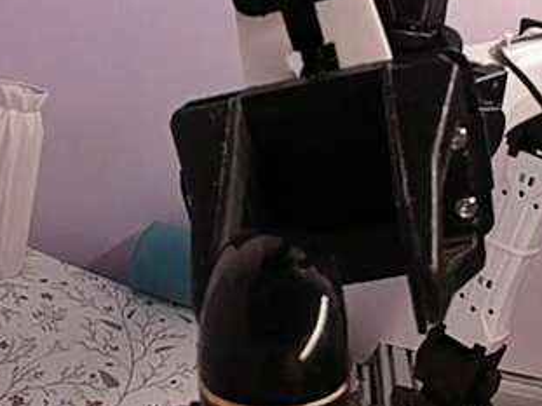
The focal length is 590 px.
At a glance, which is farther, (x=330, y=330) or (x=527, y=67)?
(x=527, y=67)

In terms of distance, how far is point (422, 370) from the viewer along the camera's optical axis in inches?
22.75

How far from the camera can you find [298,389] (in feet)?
0.248

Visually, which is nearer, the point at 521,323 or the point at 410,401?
the point at 410,401

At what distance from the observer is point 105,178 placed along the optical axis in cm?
82.2

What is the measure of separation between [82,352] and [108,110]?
34.2 cm

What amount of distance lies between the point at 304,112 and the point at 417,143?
1.89 inches

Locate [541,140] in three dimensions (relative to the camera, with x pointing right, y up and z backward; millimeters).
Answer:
(242, 52, -493)

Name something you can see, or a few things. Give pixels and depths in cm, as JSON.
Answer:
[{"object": "white vase", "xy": [6, 178], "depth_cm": 65.5}]

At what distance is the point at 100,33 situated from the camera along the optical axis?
30.27 inches

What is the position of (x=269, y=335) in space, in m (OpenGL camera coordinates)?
(0.000, -0.017, -0.076)

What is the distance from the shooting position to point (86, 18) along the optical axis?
2.512 ft

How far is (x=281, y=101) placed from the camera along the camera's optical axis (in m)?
0.176

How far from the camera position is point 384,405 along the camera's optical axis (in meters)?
0.692

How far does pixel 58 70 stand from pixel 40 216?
0.222 metres

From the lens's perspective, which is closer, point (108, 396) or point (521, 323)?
point (108, 396)

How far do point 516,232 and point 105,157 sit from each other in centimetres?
55.4

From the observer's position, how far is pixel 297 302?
0.080m
